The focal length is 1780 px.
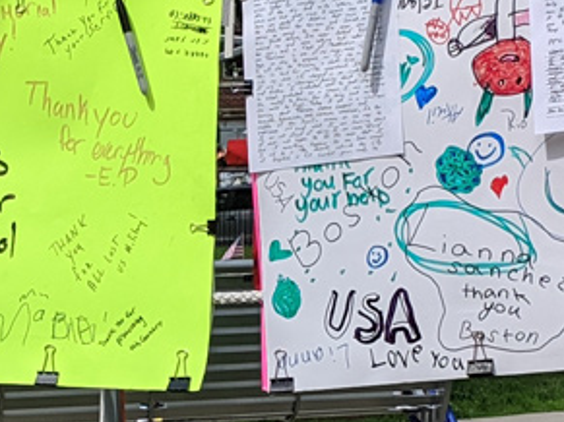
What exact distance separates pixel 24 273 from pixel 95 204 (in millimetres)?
300

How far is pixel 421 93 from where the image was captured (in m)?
5.01

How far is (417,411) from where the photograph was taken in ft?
22.2

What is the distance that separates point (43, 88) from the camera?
5.23 m

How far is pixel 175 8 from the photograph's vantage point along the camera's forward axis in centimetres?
513

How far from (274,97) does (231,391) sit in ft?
6.21

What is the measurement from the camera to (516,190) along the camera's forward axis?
495cm

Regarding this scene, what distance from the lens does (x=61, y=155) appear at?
5198mm

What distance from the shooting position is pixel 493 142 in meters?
4.96

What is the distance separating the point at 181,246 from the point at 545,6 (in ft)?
4.02

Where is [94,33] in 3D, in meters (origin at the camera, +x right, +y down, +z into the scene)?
(-0.55, -0.52, 5.19)

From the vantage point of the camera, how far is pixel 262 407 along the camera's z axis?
22.4 feet

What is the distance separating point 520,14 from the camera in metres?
4.89

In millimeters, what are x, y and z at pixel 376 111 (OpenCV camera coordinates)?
(270, -284, 5045)

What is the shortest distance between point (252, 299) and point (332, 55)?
2.62 ft

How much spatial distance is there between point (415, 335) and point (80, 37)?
131cm

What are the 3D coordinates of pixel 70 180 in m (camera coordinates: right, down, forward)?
(-0.62, -0.09, 5.19)

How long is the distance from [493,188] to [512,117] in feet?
0.69
